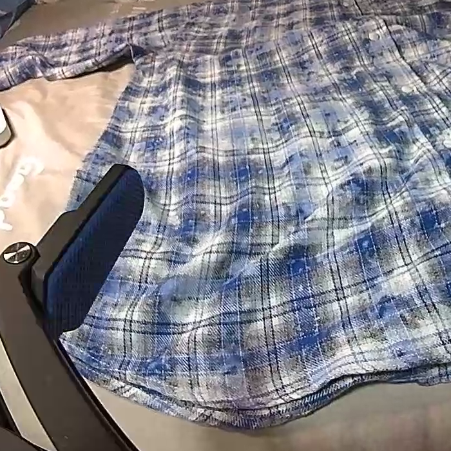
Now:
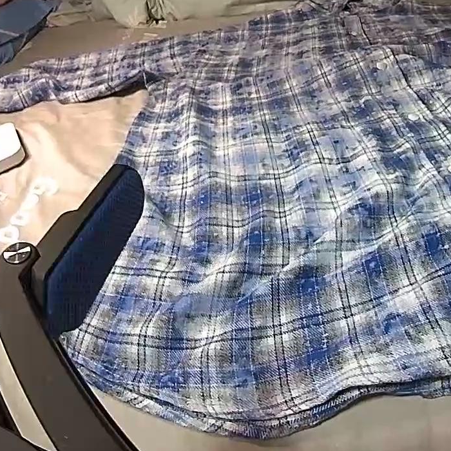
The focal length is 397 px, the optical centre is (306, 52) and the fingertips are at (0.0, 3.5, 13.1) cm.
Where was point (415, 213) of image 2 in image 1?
[410, 189]
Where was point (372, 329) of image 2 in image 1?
[366, 313]
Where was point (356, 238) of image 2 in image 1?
[348, 216]
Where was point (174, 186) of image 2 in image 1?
[160, 162]
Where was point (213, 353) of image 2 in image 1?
[200, 338]
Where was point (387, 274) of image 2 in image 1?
[381, 254]
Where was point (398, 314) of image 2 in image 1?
[393, 296]
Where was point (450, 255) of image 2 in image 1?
[447, 234]
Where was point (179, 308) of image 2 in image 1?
[165, 291]
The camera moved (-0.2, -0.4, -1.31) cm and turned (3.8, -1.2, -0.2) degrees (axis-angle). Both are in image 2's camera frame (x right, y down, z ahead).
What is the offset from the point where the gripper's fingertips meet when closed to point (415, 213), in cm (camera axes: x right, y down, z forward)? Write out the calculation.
Match in image 1: (410, 189)
Lens distortion: too large to triangulate
Depth ~ 26.2 cm
Right of the camera ~ 7.9 cm
Down from the camera ~ 11.6 cm
Offset = (right, down, depth) - fingertips = (7.9, 11.6, 26.2) - (0.0, 3.5, 13.1) = (7.9, 8.1, 13.1) cm
Would closing now pinch that exact spot? no
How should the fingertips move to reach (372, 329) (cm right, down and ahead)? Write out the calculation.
Match in image 1: (366, 313)
Lens distortion: too large to triangulate
Depth ~ 18.2 cm
Right of the camera ~ 3.7 cm
Down from the camera ~ 15.6 cm
Offset = (right, down, depth) - fingertips = (3.7, 15.6, 18.2) - (0.0, 3.5, 13.1) = (3.7, 12.1, 5.1) cm
Would closing now pinch that exact spot? no
